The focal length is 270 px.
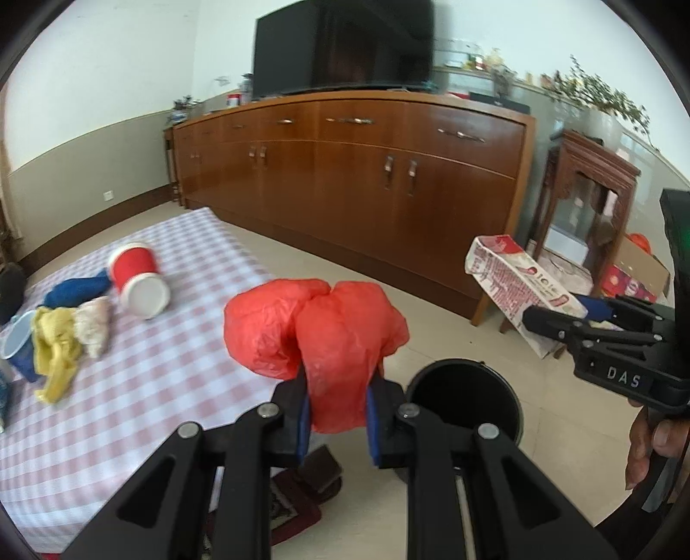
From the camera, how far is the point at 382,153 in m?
0.818

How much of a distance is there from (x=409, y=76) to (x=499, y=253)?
1.095 metres

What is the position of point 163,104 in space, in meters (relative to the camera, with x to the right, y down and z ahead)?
(-1.667, -1.822, 1.618)

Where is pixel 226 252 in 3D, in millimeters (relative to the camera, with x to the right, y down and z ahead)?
(-158, -58, 351)

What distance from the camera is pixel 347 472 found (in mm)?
498

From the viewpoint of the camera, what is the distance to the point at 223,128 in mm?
1219

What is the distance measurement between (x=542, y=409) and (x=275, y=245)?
1.408m

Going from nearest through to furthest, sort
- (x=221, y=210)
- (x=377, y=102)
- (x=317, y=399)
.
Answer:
1. (x=317, y=399)
2. (x=377, y=102)
3. (x=221, y=210)

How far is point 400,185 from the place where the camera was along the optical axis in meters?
0.842

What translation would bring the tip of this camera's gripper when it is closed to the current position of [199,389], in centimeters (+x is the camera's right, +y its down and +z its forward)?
(-10.6, 4.0, 4.4)

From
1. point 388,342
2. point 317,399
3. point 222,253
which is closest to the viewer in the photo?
point 317,399

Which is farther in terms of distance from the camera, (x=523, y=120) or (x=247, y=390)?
(x=523, y=120)

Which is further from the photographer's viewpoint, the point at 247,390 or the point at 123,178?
the point at 123,178

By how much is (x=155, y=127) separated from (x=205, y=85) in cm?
62.3

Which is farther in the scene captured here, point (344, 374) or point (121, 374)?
point (121, 374)

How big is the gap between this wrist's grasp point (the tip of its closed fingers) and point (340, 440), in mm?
540

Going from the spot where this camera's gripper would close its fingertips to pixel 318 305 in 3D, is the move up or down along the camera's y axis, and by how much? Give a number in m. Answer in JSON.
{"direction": "up", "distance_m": 0.029}

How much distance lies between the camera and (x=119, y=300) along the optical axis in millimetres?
258

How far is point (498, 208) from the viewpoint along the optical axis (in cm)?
67.4

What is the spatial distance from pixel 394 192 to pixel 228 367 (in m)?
0.843

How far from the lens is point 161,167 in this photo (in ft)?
6.451

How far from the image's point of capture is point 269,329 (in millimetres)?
117

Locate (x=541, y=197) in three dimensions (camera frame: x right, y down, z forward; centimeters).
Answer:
(81.8, -38.3, 76.9)

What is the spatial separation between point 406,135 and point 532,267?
2.466 ft

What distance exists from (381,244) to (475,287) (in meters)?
0.400

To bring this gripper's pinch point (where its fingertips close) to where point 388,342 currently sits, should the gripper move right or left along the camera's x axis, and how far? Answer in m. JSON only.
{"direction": "right", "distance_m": 0.024}

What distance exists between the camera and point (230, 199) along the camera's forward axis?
148.5cm
